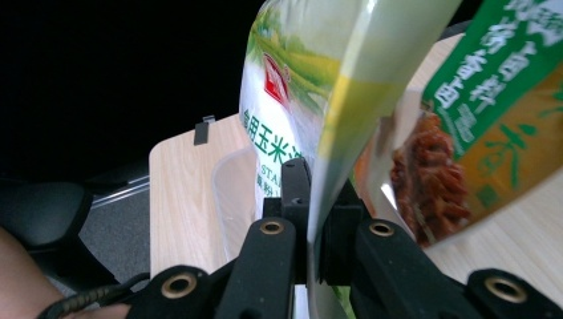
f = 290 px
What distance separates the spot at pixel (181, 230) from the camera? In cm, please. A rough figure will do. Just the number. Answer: 36
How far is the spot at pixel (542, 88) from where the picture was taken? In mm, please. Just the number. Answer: 173
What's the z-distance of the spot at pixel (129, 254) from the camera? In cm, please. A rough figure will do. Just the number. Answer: 108
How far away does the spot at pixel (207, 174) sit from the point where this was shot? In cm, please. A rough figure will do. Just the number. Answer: 40
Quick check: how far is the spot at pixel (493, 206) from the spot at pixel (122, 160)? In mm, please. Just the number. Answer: 1162
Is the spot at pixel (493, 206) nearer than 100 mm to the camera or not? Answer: no
